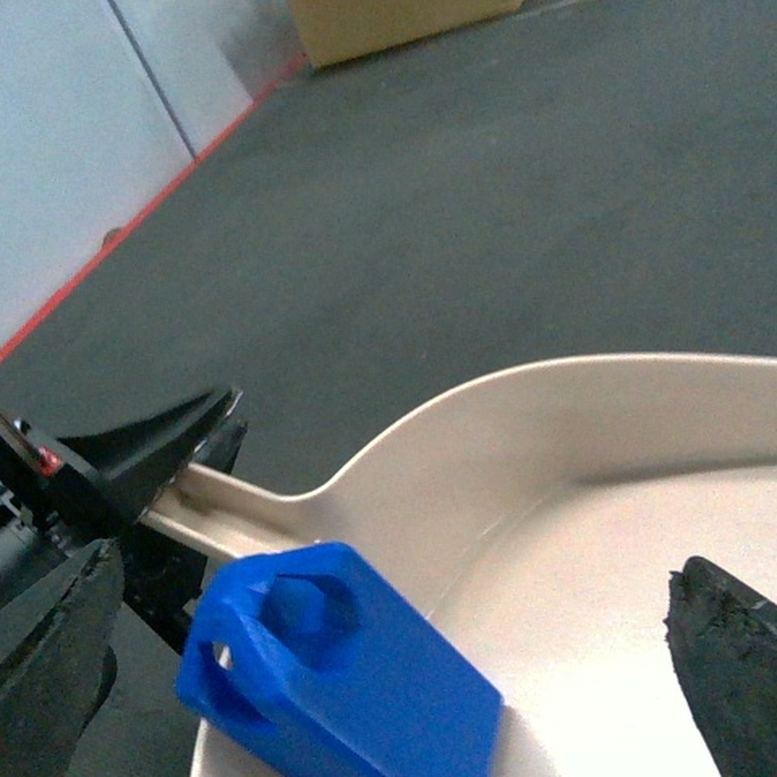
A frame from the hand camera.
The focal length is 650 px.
Query: The tray at (615, 470) sideways from the fingers: how far?
Result: Right by 0.089 m
Query: Please report the distance between the lens and the tray at (615, 470).
Result: 0.230 m
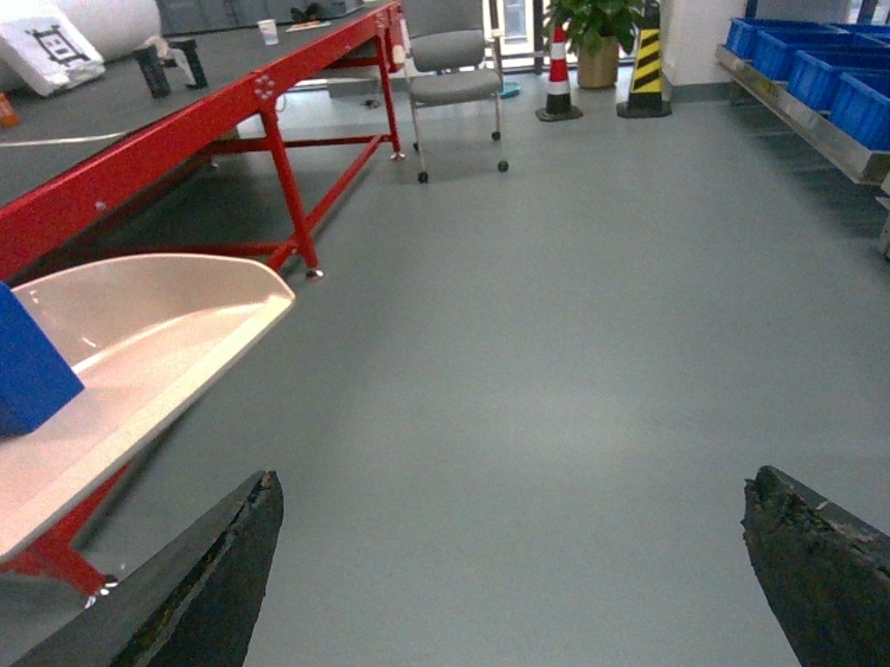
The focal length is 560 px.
Query: The tray at (155, 327) sideways from the fingers: how far?
Result: Left by 0.219 m
Query: Please report the distance between the lens and the tray at (155, 327).
Result: 0.381 m
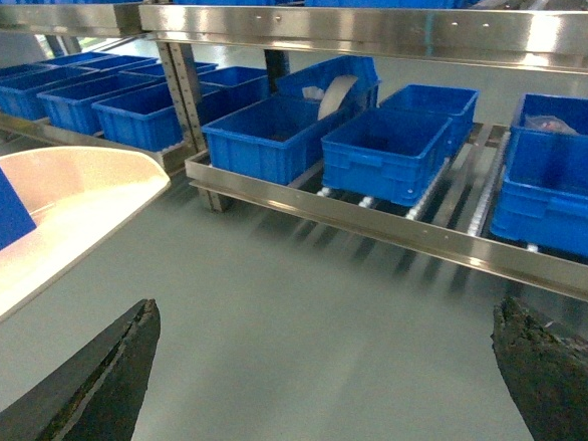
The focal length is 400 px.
Query: The tray at (77, 185) sideways from the fingers: how far?
Result: Left by 0.217 m
Query: Please report the distance between the lens and the tray at (77, 185).
Result: 0.394 m
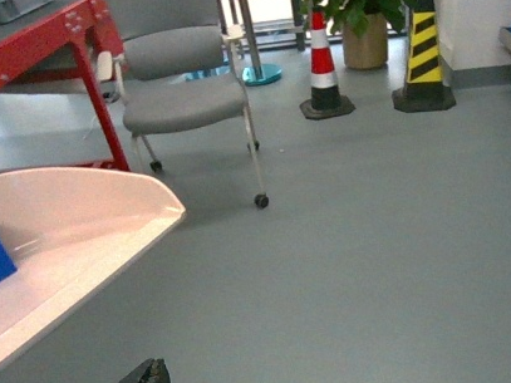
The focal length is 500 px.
Query: The tray at (53, 236) sideways from the fingers: how far?
Result: Left by 0.222 m
Query: Please report the distance between the lens and the tray at (53, 236).
Result: 0.385 m
